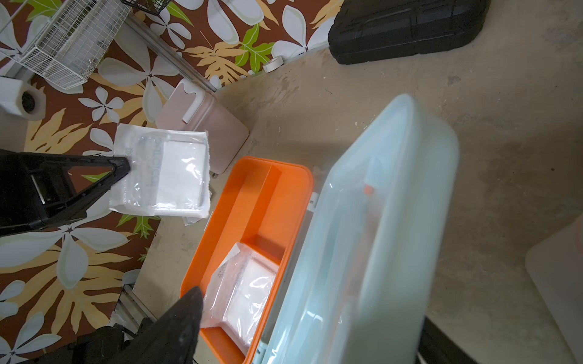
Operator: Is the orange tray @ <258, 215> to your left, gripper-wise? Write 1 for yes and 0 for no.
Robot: 1
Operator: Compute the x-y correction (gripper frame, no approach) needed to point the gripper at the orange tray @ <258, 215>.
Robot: left: 4.6 centimeters; down: 8.1 centimeters
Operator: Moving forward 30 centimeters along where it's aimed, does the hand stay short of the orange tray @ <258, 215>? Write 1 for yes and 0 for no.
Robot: 0
